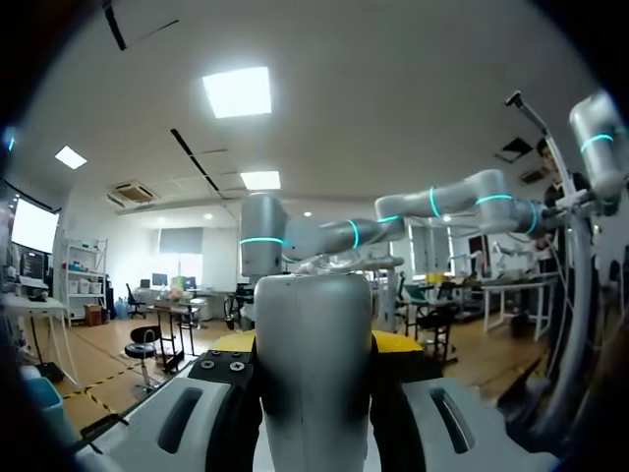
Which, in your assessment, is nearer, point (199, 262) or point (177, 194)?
point (177, 194)

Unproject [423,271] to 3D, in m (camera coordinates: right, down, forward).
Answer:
(2.730, 0.751, 4.972)

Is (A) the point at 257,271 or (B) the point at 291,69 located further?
(B) the point at 291,69

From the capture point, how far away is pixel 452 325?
2.92 m

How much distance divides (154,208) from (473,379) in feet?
19.12

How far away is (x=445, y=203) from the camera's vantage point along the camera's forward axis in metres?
0.55

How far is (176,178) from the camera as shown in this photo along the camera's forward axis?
8.847ft

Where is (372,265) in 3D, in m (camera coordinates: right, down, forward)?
(0.502, 0.203, 1.903)

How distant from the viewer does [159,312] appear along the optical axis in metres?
1.58

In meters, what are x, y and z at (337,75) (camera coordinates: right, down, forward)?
(0.156, -1.443, 1.349)

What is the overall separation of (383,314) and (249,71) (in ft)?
8.77

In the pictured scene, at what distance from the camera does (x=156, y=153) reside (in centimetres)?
194.6

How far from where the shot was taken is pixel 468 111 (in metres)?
1.51

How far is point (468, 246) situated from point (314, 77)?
17.925 feet

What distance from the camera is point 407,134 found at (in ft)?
6.95

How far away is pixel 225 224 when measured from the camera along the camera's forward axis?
15.589 ft

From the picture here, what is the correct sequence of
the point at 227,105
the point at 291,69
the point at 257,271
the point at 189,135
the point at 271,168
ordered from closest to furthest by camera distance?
the point at 257,271, the point at 291,69, the point at 227,105, the point at 189,135, the point at 271,168

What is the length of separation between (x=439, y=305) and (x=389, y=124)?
79.89 inches

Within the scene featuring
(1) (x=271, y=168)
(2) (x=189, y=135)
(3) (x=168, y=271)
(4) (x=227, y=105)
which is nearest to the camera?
(4) (x=227, y=105)

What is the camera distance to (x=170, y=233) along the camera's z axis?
4.32 meters

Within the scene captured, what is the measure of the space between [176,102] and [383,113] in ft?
6.97

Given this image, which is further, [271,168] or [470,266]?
[470,266]

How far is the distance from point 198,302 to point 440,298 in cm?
291.0
